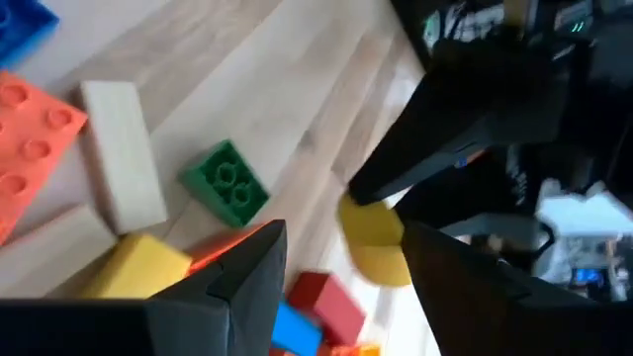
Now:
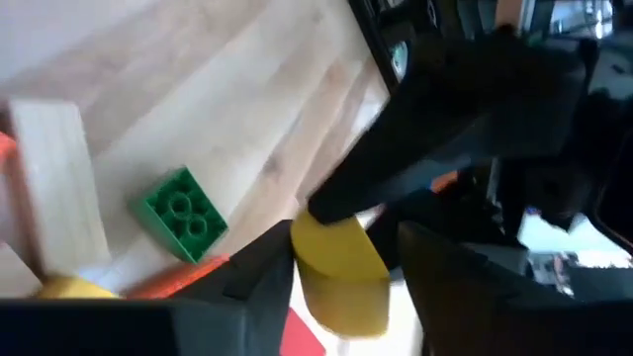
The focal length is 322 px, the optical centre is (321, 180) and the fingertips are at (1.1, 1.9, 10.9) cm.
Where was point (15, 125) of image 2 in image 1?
[86, 102]
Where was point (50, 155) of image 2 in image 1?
[115, 130]
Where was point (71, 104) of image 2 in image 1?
[130, 83]
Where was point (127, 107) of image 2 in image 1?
[176, 84]
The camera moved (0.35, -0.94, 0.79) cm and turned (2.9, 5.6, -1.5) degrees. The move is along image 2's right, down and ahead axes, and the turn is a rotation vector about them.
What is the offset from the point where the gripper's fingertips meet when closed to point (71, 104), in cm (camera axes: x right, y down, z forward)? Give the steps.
In image 1: (130, 83)
Lens distortion: small
Corrected for the turn = (130, 83) rotated by (-2.9, -5.6, 1.5) degrees = (91, 89)
Shift in x = 91 - 71 = 20 px
Pixels from centre = 91 - 321 = -230 px
Depth = (focal length * move right - pixels from centre * move ahead) / shift = (322 * 0.35 - (-230) * 0.79) / 20 = (112.7 - (-181.7)) / 20 = 294.4 / 20 = 14.7 cm
Right of the camera ~ -11.6 cm
Down from the camera ~ -3.6 cm
Offset = (right, down, depth) - fingertips = (-11.6, -3.6, 14.7) - (1.1, 1.9, 10.9) = (-12.7, -5.5, 3.8) cm
Between the fingers? no
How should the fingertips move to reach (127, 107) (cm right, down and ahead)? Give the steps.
In image 1: (176, 84)
Lens distortion: small, but the point shifts too little to triangulate reliably
Estimated depth ~ 18.0 cm
Right of the camera ~ -11.0 cm
Down from the camera ~ -4.2 cm
Offset = (right, down, depth) - fingertips = (-11.0, -4.2, 18.0) - (1.1, 1.9, 10.9) = (-12.1, -6.1, 7.1) cm
Between the fingers? no
